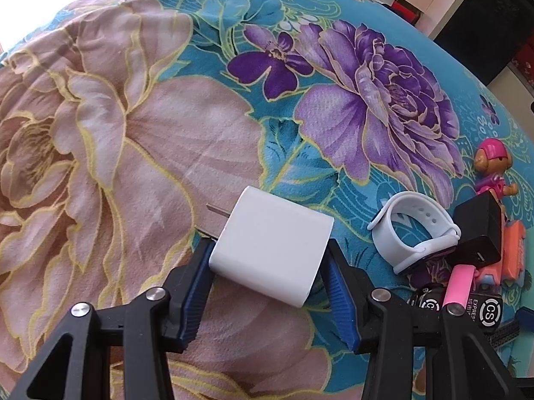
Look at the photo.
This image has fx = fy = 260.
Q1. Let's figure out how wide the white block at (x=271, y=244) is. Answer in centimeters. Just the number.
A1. 4.2

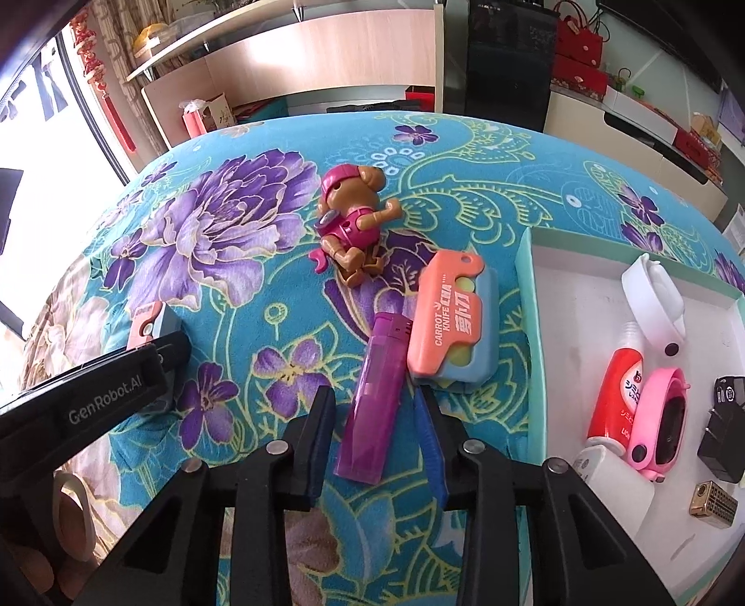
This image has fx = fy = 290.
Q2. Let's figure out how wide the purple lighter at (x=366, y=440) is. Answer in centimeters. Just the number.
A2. 1.9

